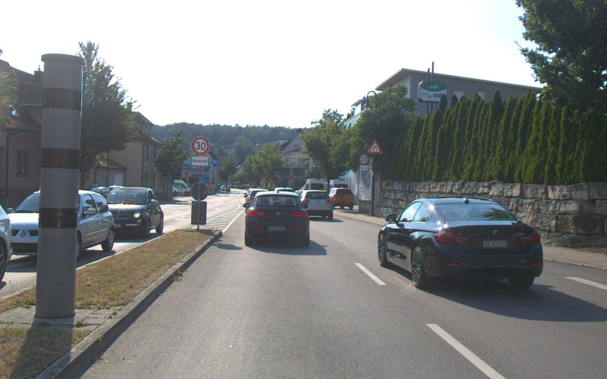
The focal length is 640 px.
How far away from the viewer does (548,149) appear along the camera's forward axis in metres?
20.4

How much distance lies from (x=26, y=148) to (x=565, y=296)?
4058 cm

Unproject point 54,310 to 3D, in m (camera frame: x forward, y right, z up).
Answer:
(6.55, -2.59, -1.20)

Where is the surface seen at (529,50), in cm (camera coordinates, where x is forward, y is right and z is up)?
(1560, 547, 321)

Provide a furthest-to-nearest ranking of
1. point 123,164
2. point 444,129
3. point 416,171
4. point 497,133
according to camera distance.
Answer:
point 123,164, point 416,171, point 444,129, point 497,133

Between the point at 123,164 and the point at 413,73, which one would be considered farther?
the point at 123,164

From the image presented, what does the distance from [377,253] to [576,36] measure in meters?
6.60

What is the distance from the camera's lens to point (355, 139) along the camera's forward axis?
1529 inches

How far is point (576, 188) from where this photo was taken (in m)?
18.3

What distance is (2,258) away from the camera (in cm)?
952

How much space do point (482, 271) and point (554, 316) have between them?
1.16 m

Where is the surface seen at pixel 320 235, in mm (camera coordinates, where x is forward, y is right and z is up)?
(21522, 561, -1495)

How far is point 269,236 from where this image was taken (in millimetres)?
16302

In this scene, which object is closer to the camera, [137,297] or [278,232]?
[137,297]

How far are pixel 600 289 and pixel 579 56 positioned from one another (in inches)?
235

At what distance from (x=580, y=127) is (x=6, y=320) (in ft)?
55.9

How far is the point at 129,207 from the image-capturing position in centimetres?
1924

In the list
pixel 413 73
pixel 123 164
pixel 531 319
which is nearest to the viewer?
pixel 531 319

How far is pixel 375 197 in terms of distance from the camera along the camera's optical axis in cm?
3823

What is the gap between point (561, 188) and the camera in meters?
18.9

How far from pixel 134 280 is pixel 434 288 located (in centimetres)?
447

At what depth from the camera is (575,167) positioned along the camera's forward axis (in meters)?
19.0

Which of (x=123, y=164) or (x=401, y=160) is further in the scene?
(x=123, y=164)
